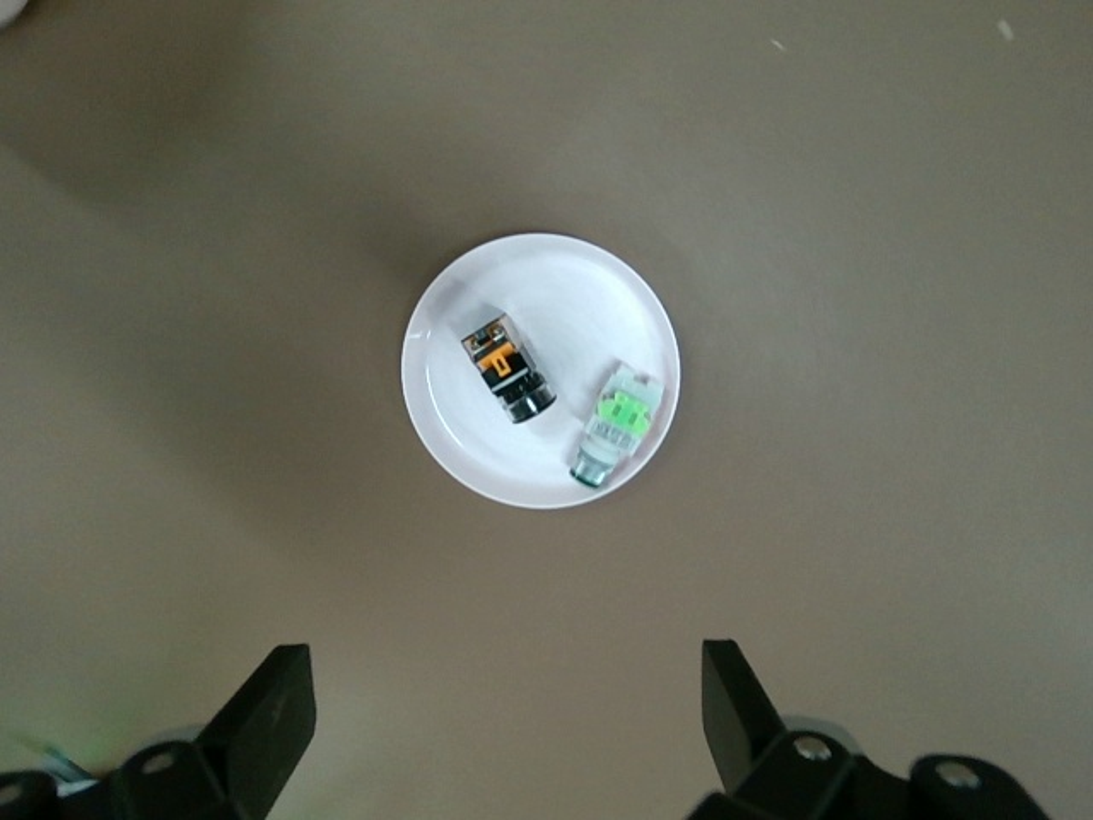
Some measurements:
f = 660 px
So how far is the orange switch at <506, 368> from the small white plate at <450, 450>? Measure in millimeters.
81 mm
